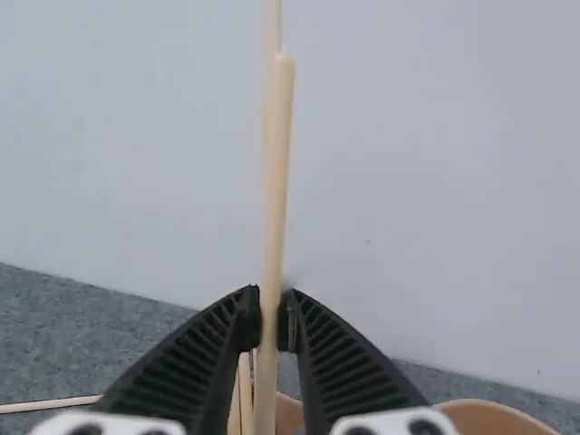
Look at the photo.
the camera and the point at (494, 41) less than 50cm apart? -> Yes.
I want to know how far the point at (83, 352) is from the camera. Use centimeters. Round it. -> The distance from the camera to the point at (83, 352) is 36cm.
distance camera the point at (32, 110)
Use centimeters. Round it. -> The camera sees the point at (32, 110) at a depth of 37cm.
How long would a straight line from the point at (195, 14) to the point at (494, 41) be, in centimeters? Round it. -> The real-world distance between the point at (195, 14) and the point at (494, 41) is approximately 24cm.
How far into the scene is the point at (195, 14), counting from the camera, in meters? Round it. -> In camera coordinates, the point at (195, 14) has a depth of 0.33m.
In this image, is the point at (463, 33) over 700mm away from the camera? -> No.
